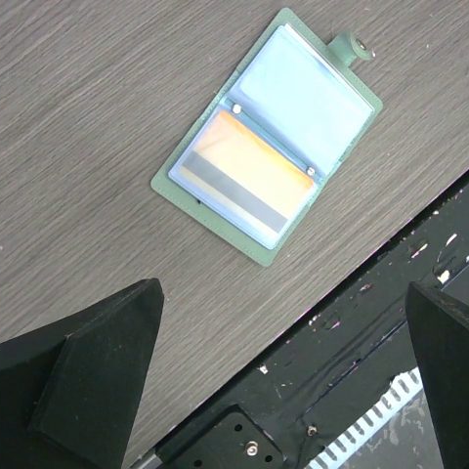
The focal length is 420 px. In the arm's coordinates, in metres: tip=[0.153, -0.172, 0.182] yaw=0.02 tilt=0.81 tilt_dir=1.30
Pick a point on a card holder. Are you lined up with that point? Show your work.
Card holder: at (251, 165)
Spot straight below the gripper: (217, 236)
Error right in the picture ≈ 0.024 m
Error up in the picture ≈ 0.052 m
Picture right, in the arm's axes = (cos(yaw), sin(yaw)) = (cos(0.02), sin(0.02)) = (1.000, 0.020)
Picture up, in the arm's axes = (-sin(yaw), cos(yaw)) = (-0.020, 1.000)
Move = error right × picture right + error up × picture up = 0.024 × (1.000, 0.020) + 0.052 × (-0.020, 1.000) = (0.023, 0.052) m
New position = tip + move = (0.153, -0.172) + (0.023, 0.052) = (0.176, -0.120) m
Distance to move = √(0.023² + 0.052²) = 0.057 m
Lined up (within 0.02 m)? 0.057 ≥ 0.02, so no
